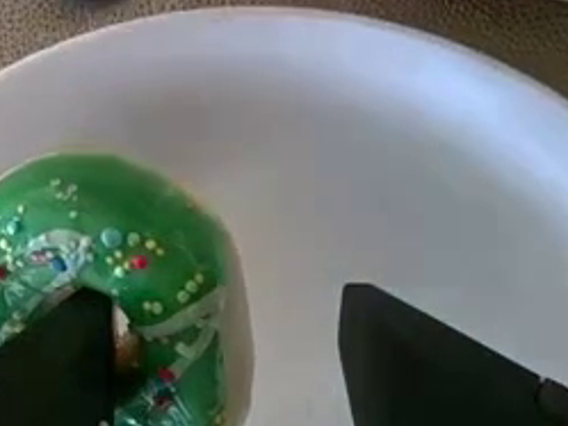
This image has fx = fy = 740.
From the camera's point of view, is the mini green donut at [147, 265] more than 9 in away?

nope

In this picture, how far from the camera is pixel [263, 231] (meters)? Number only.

0.15

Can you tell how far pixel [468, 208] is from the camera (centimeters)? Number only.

15

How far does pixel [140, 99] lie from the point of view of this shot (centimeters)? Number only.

14

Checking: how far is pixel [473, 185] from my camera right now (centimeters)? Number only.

15

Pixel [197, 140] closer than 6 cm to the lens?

nope

